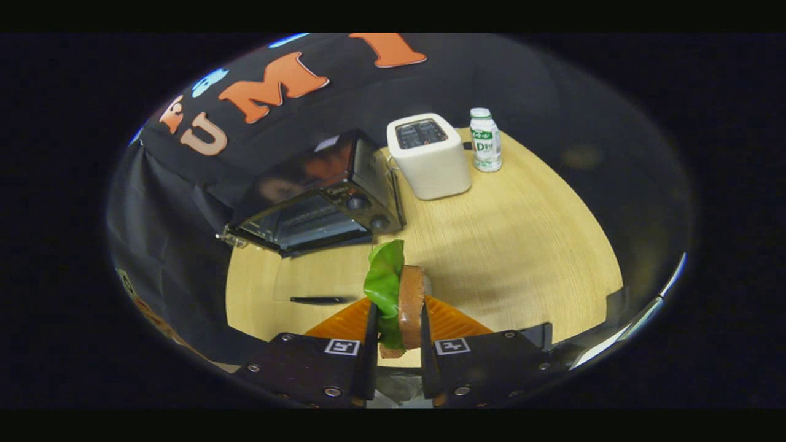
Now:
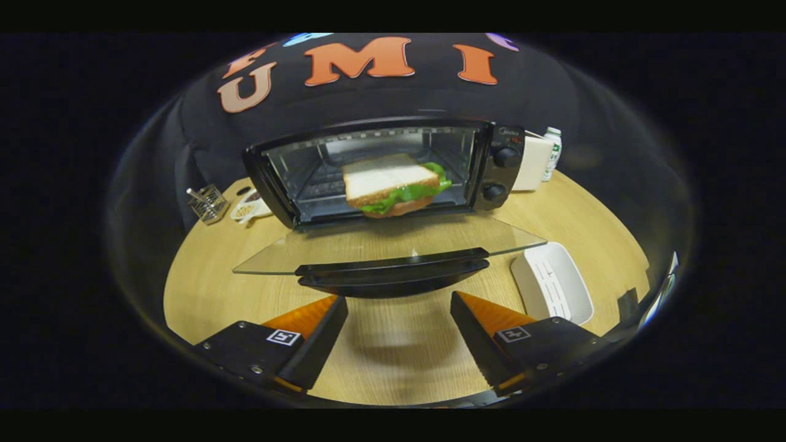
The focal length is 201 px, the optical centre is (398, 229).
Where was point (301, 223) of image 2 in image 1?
[283, 252]
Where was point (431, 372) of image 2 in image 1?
hidden
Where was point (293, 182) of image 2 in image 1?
[267, 230]
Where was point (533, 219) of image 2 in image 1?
[439, 234]
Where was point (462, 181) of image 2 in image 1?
[353, 218]
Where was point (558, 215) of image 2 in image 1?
[480, 224]
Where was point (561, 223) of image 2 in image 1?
[478, 235]
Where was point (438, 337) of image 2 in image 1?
hidden
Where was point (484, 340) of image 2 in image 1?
on the gripper
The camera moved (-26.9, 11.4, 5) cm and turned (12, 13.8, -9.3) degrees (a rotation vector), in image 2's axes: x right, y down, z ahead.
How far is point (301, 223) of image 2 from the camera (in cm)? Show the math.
Same point in image 1: (283, 252)
Lens distortion: too large to triangulate
Estimated depth: about 33.0 cm
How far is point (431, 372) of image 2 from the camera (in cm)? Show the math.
Same point in image 1: hidden, so can't triangulate
Estimated depth: about 15.0 cm
